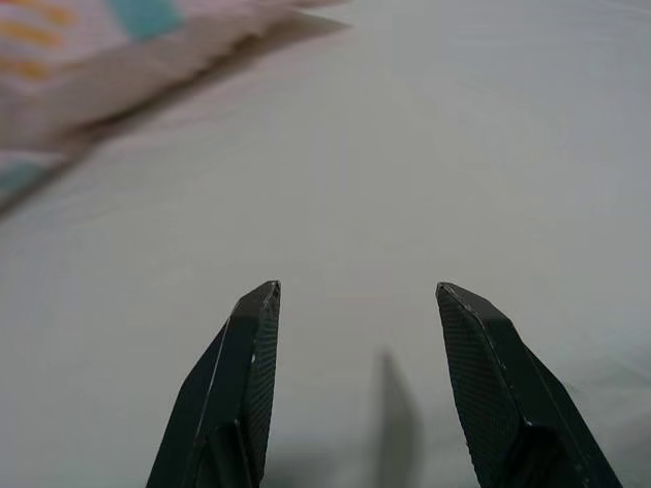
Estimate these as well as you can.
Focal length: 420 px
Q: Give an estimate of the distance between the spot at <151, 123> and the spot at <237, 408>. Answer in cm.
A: 26.2 cm
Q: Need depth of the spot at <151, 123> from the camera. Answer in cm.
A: 28.3 cm
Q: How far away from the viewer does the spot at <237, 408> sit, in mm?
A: 68 mm
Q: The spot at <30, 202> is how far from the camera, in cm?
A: 24.2 cm
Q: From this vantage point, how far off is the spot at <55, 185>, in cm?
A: 25.0 cm
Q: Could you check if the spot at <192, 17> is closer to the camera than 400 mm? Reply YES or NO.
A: YES
